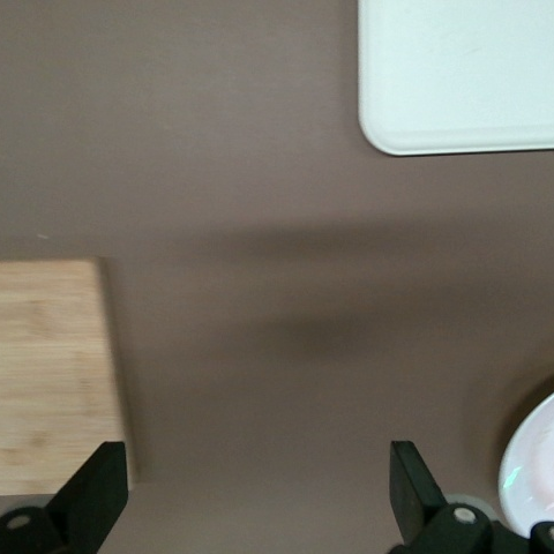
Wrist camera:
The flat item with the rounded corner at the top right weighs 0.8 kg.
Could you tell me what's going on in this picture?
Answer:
A gripper's two fingers reach in from the bottom over a plain, mostly empty surface. Part of a wooden piece is on the left, a flat item with a rounded corner is at the top right, and a shiny round dish peeks in at the lower right.
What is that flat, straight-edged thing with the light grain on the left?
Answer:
A wooden board
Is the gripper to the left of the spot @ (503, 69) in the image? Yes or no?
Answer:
yes
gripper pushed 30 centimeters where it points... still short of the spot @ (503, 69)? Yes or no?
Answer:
no
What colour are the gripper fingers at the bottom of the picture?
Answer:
Black
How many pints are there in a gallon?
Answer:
There are 8 pints in a gallon.
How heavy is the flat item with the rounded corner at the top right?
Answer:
It weighs 0.8 kg.
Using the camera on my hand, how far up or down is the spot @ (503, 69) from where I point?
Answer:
up: 21.5 centimeters
